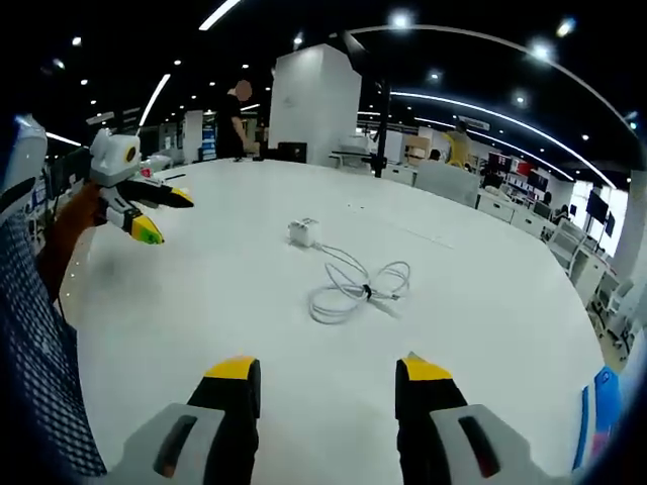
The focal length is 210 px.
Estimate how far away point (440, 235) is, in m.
0.435
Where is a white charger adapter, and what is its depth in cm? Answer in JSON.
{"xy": [306, 229], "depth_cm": 31.7}
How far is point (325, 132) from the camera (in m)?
2.631
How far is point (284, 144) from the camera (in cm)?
279.4
